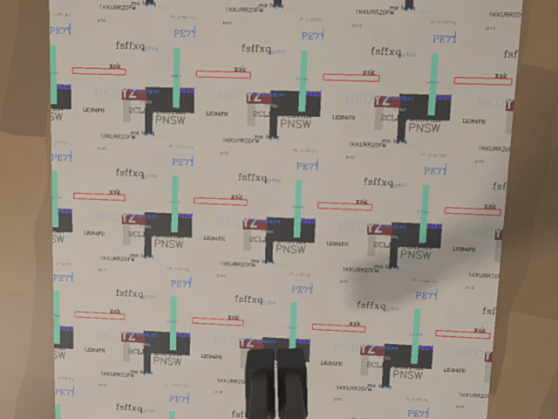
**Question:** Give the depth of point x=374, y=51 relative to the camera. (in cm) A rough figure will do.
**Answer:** 18 cm

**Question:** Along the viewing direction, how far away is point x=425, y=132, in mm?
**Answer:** 187 mm

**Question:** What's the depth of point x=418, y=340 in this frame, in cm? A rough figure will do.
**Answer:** 20 cm

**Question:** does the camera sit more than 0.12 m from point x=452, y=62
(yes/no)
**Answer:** yes

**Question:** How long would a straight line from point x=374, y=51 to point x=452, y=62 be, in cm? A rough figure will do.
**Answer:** 3 cm

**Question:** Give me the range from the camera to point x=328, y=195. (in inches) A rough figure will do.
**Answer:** 8 in

